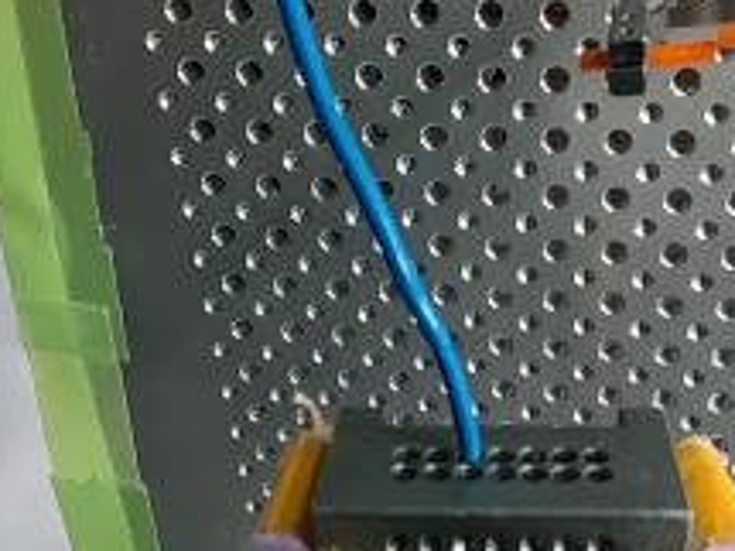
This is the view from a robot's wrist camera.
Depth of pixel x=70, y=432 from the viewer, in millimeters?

451 millimeters.

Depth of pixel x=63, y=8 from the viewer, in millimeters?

353 millimeters.

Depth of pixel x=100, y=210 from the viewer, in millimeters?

389 millimeters.

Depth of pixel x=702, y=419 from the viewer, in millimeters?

367 millimeters.

